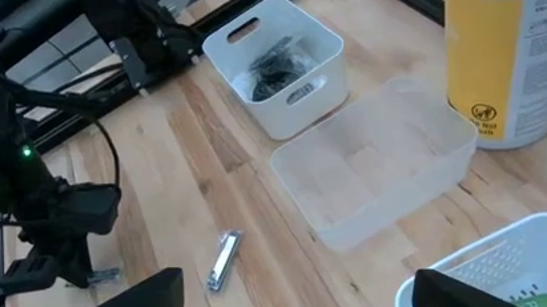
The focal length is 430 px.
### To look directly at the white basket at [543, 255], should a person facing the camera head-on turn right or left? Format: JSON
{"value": "left"}

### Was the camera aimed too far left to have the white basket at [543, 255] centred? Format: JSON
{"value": "yes"}

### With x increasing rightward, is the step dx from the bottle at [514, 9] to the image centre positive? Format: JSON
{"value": "no"}

